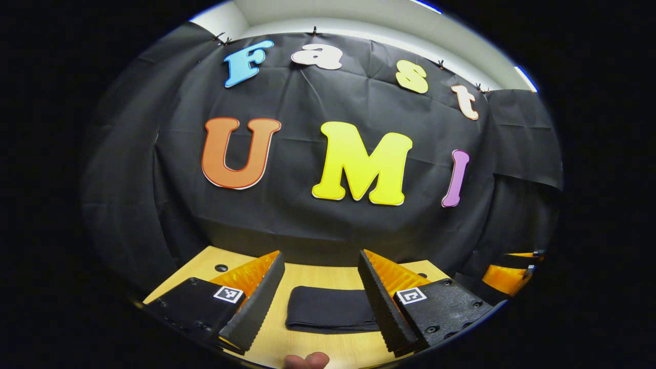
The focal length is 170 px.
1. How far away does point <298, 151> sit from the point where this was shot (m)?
0.479 m or so.
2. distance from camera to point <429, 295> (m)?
The depth is 0.053 m.
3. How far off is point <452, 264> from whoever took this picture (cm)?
It's 66.7 cm away.
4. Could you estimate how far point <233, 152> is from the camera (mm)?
459 mm or so.
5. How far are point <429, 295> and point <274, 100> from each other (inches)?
I get 23.0 in.
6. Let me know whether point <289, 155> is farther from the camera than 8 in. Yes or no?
yes
